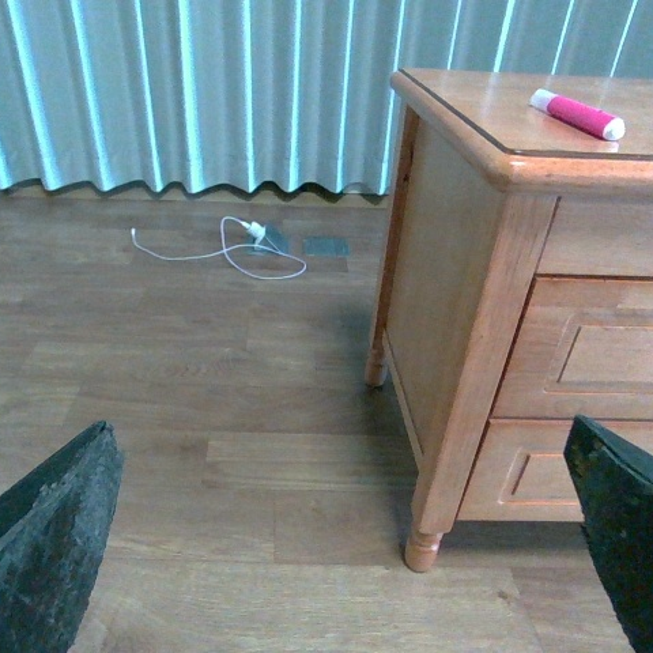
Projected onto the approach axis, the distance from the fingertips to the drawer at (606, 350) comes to 0.31 metres.
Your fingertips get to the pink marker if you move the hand 0.23 metres right, 0.00 metres up and 0.34 metres forward.
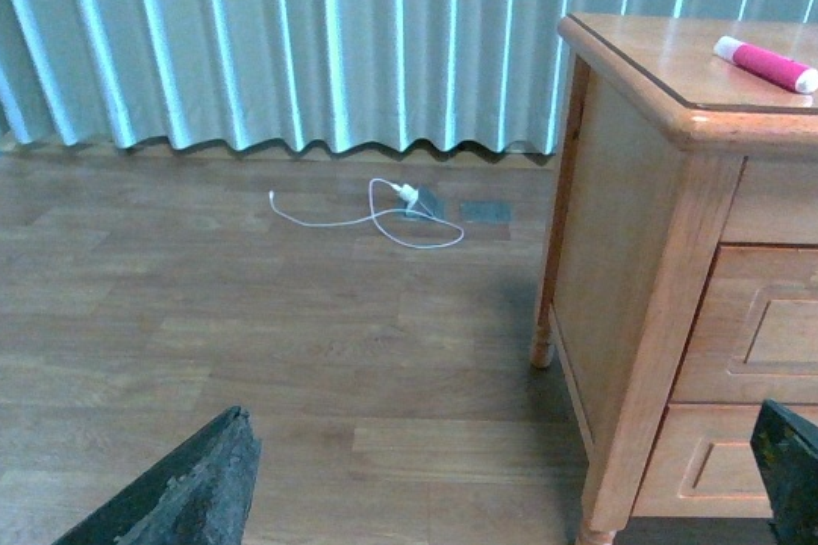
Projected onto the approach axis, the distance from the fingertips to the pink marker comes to 0.34 metres.
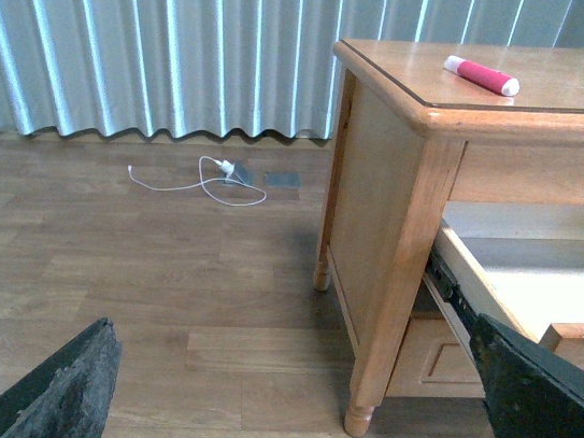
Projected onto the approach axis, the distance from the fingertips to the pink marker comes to 0.34 metres.
